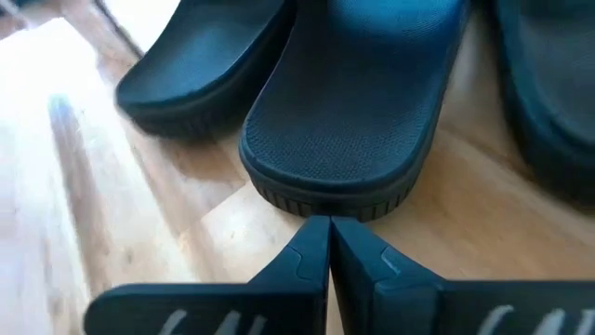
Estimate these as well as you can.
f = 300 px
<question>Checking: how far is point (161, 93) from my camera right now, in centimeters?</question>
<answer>15.5</answer>
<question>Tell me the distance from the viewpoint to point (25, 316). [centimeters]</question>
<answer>13.5</answer>
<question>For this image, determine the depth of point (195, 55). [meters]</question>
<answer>0.167</answer>
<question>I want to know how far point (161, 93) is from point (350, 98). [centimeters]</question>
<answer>9.8</answer>
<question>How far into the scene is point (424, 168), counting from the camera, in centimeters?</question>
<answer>13.2</answer>
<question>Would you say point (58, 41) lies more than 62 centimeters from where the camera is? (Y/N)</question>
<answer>N</answer>
